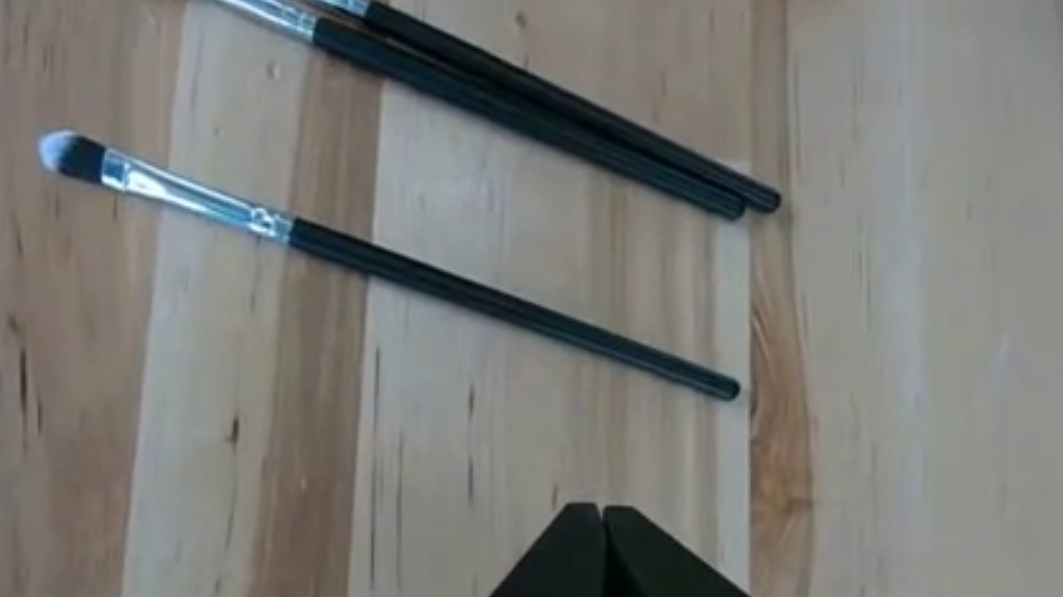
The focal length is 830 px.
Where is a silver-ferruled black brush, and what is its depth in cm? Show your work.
Pixel: (77, 158)
Edge pixels: (40, 144), (736, 381)
Apparent size = √((736 - 40)² + (381 - 144)²) = 735 px
True size ≈ 15.6 cm
Distance = focal length · true size / apparent size = 830 · 15.6 / 735 = 17.6 cm
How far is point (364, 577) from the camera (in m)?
0.17
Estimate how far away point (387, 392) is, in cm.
17.5
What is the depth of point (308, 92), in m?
0.18
